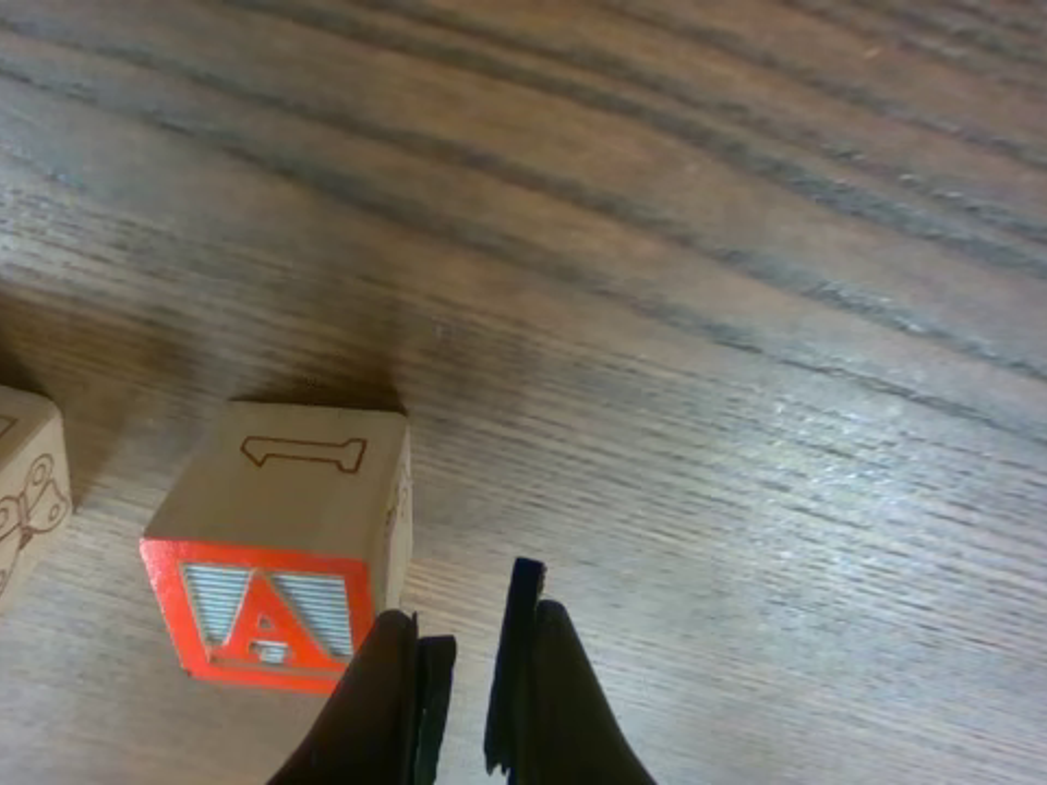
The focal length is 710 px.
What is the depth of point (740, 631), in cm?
12.7
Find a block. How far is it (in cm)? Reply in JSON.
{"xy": [280, 533], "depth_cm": 9.3}
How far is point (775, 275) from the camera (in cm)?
8.9
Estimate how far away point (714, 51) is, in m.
0.076
